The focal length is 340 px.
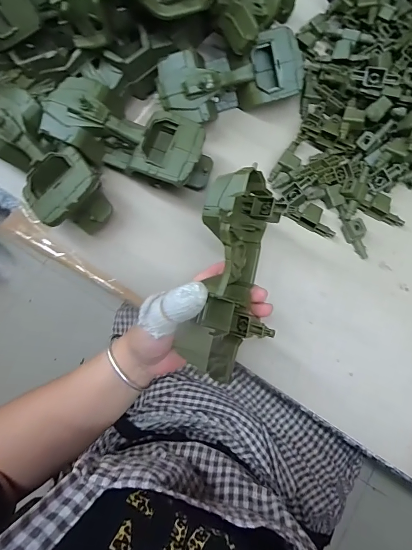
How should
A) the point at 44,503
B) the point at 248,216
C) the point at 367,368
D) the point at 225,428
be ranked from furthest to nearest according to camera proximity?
1. the point at 225,428
2. the point at 367,368
3. the point at 248,216
4. the point at 44,503

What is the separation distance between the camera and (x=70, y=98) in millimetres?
371

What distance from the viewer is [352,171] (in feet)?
1.284

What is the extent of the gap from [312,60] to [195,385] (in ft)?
1.607

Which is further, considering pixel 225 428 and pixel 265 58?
pixel 225 428

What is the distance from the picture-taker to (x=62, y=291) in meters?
1.208

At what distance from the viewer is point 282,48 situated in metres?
0.381

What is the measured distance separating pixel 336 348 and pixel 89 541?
10.74 inches

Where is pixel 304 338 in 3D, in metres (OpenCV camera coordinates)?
(0.112, 0.070, 0.386)

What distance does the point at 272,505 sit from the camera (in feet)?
1.123

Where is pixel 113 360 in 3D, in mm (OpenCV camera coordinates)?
(-84, 78, 338)

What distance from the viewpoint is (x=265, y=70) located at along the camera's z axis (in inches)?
16.27

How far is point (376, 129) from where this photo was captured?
0.386 metres

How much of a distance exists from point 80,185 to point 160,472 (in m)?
0.278

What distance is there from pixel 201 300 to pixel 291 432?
33.6cm

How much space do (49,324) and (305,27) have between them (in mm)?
1141

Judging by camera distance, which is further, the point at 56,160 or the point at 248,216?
the point at 56,160

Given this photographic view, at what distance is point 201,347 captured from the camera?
0.948ft

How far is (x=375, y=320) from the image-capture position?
14.92 inches

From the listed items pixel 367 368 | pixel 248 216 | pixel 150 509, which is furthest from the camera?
pixel 367 368

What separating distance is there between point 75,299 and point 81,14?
978 millimetres

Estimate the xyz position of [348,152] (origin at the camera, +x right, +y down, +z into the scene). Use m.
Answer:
(0.178, -0.153, 0.402)
